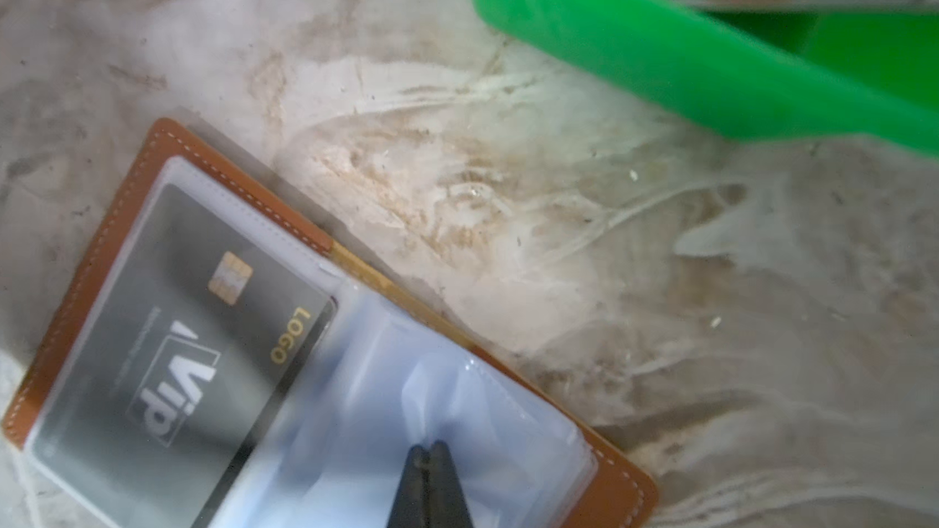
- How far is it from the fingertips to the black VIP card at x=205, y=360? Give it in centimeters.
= 6.4
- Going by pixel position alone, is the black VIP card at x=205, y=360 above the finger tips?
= yes
